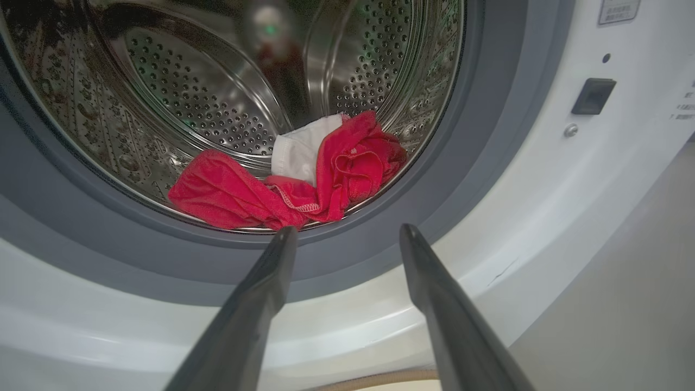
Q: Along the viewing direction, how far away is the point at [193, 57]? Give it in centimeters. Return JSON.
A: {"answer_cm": 38.2}
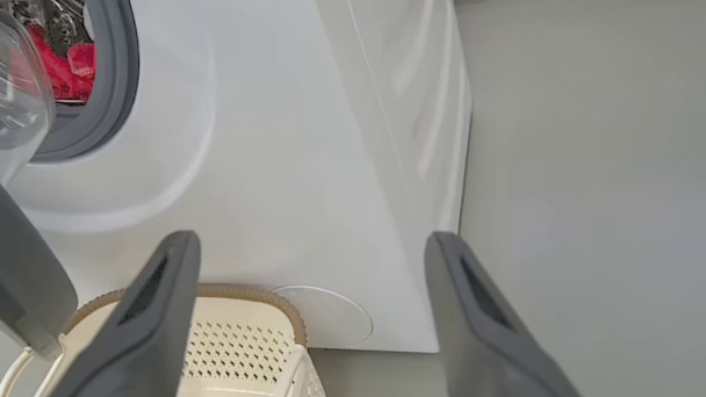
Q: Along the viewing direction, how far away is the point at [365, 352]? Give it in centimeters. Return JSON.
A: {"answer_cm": 58.7}
